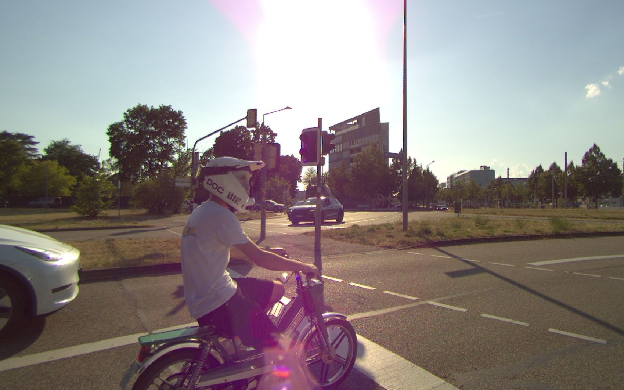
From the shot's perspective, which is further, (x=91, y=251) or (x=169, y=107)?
(x=169, y=107)

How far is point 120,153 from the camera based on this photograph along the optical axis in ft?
223

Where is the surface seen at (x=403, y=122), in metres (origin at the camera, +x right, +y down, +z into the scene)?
(3.63, -2.76, 14.44)

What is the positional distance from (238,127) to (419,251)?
64.8m

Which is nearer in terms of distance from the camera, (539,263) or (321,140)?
(539,263)

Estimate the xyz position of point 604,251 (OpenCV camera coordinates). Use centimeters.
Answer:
(767, 143, 979)

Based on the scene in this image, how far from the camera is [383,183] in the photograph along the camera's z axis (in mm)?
70697

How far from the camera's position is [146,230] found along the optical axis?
15.4 metres

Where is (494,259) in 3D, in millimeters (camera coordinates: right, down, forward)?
(4252, 1430, 8595)

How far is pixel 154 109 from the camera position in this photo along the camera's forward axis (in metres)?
69.9

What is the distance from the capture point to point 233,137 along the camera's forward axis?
67362 mm

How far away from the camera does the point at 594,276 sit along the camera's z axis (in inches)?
275

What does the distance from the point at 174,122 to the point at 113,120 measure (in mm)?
11653

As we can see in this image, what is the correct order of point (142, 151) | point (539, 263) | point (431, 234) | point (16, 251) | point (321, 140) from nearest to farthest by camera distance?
point (16, 251) → point (539, 263) → point (321, 140) → point (431, 234) → point (142, 151)

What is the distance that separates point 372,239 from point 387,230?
157 centimetres

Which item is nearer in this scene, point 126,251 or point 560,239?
point 126,251

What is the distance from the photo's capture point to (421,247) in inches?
401

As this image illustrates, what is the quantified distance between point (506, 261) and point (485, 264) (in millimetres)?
780

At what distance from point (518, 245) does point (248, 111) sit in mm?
13902

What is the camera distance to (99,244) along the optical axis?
29.2ft

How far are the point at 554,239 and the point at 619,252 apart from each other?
2352mm

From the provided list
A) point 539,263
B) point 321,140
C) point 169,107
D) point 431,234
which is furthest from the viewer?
point 169,107

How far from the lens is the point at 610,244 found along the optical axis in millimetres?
11294
